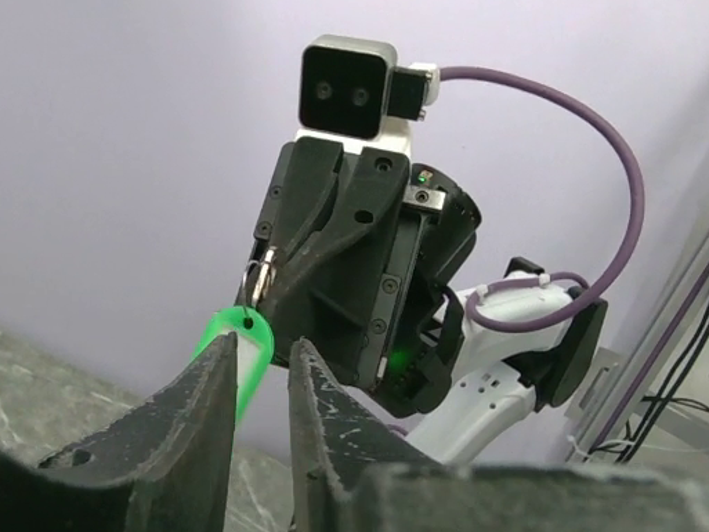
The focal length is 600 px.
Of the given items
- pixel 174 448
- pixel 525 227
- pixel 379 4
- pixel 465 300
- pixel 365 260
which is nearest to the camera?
pixel 174 448

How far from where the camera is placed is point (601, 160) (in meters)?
0.743

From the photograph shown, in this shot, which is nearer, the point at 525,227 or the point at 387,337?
the point at 387,337

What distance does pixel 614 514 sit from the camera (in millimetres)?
34

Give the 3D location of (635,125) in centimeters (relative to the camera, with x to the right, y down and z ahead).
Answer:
(31.7, -16.0, 72.1)

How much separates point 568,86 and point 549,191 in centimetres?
12.2

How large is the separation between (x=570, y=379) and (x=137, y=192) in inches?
22.53

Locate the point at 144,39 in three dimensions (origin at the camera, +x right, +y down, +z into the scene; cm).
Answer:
(-26.9, -28.9, 74.0)

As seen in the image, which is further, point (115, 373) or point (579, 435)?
point (115, 373)

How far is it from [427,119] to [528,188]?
5.86 inches

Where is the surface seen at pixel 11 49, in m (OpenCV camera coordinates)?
(-0.461, -0.293, 0.757)

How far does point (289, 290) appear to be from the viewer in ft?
0.603

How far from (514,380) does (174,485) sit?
0.531m

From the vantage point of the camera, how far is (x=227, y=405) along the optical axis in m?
0.112

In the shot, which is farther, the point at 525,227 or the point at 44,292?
the point at 44,292

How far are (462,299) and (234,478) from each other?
1.386 feet

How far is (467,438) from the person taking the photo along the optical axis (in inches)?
21.16

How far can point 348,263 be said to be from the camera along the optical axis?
24.1cm

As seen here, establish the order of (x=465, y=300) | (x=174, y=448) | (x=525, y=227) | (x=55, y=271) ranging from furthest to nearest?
1. (x=55, y=271)
2. (x=525, y=227)
3. (x=465, y=300)
4. (x=174, y=448)

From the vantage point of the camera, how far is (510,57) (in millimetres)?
717

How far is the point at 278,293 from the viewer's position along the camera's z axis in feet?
0.594

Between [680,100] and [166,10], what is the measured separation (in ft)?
2.012

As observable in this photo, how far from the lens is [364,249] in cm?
24.6
